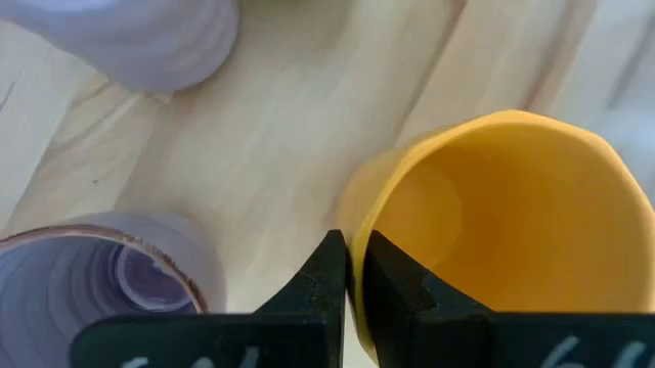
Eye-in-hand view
Is the spot at <550, 138> in front of the orange-yellow mug at <491, 225>, as seen from the camera? (Y/N)
Write N/A for anything that's not in the picture.
Y.
What is the depth value of the spot at <617, 127>? Use cm. Reply in plain English.
The spot at <617, 127> lies at roughly 26.1cm from the camera.
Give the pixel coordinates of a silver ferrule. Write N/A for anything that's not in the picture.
N/A
